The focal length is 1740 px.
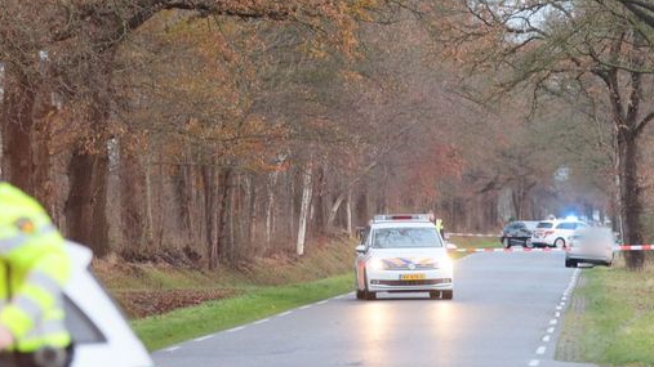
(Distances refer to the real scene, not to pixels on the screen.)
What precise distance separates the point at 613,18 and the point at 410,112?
80.8ft

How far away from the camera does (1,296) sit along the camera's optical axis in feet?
20.2

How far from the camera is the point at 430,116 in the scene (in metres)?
63.8

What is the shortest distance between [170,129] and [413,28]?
7057 mm

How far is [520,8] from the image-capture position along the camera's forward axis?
33094 millimetres

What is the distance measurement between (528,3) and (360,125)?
1767cm

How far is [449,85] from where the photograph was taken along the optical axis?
60.0 m

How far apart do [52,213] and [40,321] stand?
29.9 meters

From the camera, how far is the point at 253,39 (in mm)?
38505

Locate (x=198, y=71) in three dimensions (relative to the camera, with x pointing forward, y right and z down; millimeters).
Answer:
(37909, -2777, -2418)

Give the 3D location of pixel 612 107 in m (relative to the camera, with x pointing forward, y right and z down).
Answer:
(56.77, 9.32, -2.49)

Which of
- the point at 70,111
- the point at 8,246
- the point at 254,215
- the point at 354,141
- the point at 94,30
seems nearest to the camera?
the point at 8,246

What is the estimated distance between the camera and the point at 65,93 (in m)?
26.7

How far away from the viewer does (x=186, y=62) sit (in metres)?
38.0

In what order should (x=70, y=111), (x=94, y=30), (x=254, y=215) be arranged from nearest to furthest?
(x=94, y=30) < (x=70, y=111) < (x=254, y=215)

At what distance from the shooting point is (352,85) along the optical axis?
155 feet

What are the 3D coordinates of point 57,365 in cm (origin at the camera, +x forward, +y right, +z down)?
(595, -91, 62)

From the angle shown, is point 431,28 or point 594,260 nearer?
point 431,28

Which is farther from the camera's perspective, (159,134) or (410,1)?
(159,134)

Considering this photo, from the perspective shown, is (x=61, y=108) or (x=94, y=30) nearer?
(x=94, y=30)

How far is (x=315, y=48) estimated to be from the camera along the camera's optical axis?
31.2 m

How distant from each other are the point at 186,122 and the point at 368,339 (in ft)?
51.6

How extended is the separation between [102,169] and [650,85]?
61.1 ft
